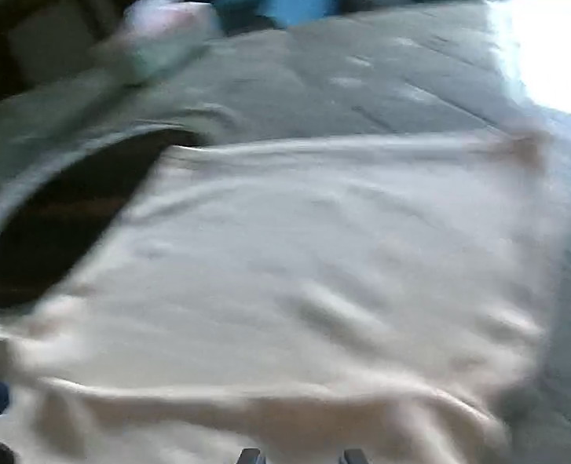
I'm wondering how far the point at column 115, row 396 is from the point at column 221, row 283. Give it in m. 0.084
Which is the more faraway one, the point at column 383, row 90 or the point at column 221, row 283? point at column 383, row 90
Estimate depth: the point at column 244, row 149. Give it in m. 0.434
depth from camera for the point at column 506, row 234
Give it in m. 0.272
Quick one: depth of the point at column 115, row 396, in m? 0.270
